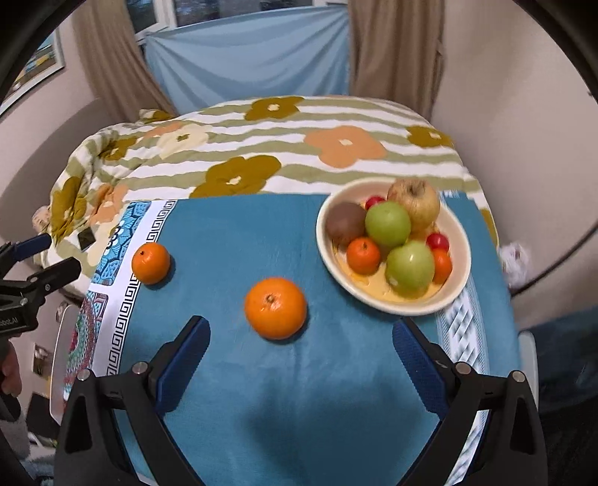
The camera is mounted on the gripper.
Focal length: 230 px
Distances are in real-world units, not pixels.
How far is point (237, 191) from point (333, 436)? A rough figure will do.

25 in

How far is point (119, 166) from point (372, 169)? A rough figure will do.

42 in

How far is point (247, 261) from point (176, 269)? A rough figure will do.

4 in

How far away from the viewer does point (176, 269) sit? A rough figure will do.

11 in

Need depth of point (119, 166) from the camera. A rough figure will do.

30 in

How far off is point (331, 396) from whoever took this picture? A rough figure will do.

7 in

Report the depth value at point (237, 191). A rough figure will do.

25 in

